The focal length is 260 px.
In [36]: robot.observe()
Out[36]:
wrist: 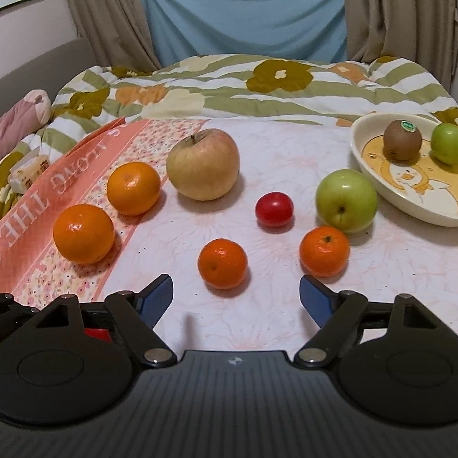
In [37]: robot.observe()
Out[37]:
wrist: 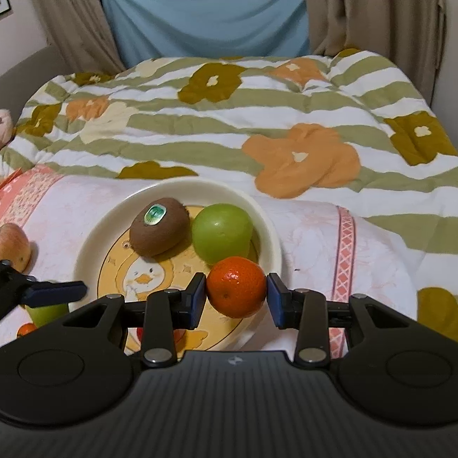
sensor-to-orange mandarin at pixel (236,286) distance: 13 cm
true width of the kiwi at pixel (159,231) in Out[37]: 6 cm
